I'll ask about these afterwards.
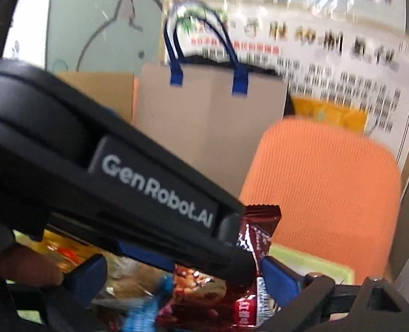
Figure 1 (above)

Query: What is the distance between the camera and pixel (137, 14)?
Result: 104 cm
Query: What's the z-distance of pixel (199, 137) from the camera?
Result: 76 cm
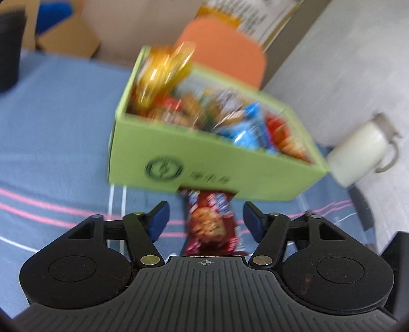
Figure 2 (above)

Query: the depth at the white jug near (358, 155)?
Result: 44 cm
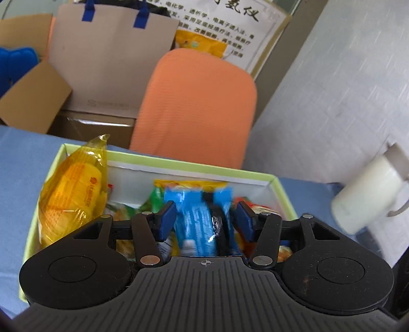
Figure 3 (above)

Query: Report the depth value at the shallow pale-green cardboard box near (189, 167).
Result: 22 cm
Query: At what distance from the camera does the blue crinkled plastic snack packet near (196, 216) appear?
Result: 14 cm
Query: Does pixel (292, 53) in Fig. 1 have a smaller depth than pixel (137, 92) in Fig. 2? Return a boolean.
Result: false
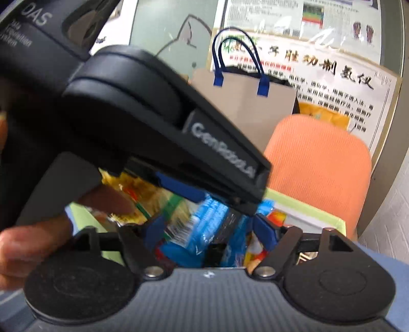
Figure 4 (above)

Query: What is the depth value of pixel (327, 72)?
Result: 65 cm
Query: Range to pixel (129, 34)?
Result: 118 cm
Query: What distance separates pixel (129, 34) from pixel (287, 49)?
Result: 127 cm
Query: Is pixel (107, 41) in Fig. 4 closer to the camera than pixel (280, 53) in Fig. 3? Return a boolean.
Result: false
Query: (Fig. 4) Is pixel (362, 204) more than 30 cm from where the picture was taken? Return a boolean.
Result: true
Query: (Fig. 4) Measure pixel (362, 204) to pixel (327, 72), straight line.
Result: 58 cm
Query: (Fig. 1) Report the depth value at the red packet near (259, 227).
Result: 15 cm
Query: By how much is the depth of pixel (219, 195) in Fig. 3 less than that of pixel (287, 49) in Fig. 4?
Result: 55 cm
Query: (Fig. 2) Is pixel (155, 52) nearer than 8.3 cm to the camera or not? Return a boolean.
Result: false
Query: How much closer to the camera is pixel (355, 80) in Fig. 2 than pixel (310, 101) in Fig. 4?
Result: 19 cm
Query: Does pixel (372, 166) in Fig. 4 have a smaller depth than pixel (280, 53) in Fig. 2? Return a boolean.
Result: true
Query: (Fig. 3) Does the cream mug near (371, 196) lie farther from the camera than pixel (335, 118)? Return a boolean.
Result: false
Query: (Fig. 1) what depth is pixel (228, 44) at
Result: 64 cm
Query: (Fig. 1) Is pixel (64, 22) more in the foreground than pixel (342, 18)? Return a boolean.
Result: false
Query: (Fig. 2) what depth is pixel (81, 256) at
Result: 5 cm
